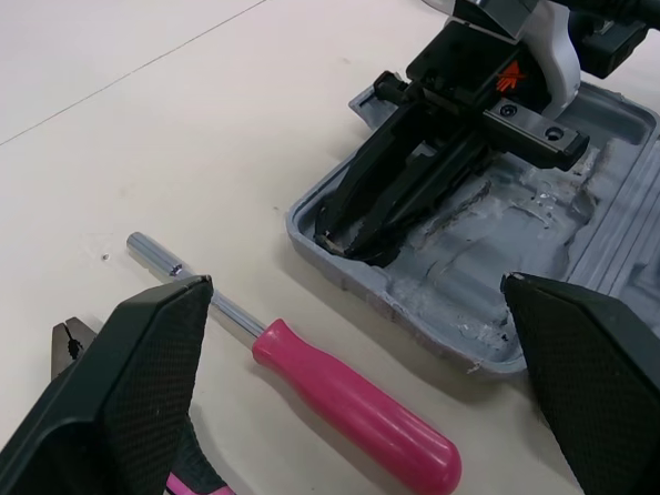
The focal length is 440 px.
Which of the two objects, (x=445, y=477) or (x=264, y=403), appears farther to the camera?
(x=264, y=403)

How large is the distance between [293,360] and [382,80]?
146mm

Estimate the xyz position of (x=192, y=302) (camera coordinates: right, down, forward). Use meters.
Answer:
(-0.028, 0.011, 0.089)

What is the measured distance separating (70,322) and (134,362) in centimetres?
14.6

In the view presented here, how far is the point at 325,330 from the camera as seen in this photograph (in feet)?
0.653

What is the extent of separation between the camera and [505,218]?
224mm

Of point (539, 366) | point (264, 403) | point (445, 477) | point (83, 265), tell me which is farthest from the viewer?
point (83, 265)

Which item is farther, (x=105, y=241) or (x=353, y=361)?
(x=105, y=241)

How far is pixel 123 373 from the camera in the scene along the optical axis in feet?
0.197

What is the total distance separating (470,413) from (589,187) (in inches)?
5.49

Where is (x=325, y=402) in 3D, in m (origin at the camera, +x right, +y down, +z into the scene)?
(-0.002, 0.058, 0.162)

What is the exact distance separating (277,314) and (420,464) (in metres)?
0.092

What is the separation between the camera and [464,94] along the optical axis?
16.8cm

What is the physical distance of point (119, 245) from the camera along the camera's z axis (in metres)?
0.237

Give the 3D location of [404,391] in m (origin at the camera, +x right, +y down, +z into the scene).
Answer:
(0.031, 0.060, 0.181)

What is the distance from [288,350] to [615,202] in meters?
0.182

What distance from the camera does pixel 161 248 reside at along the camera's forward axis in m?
0.224

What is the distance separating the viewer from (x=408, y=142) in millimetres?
200

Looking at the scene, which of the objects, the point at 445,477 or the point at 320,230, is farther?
the point at 320,230

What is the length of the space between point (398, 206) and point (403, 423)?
0.275 feet

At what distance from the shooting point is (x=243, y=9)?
39.1cm

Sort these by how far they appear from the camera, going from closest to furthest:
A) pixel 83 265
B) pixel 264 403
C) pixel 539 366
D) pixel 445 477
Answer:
1. pixel 539 366
2. pixel 445 477
3. pixel 264 403
4. pixel 83 265

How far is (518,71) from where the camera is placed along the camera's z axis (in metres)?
0.170
